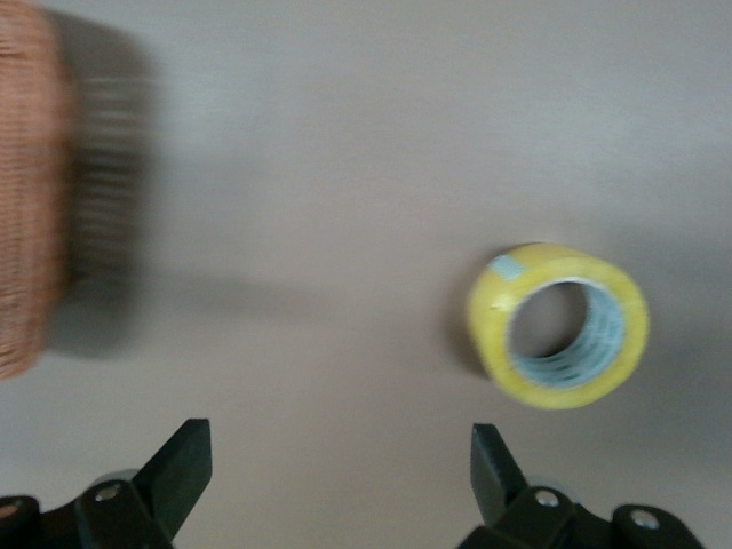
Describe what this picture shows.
A roll of yellow tape lies on a plain grey surface near the two black fingers of a gripper, with part of a brown woven object at the left edge.
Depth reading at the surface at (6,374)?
29.0cm
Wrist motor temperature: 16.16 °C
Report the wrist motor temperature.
The wrist motor temperature is 16.16 °C.
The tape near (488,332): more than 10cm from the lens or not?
yes
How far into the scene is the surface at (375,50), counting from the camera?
29.8cm
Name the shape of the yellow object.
It is shaped like a ring.
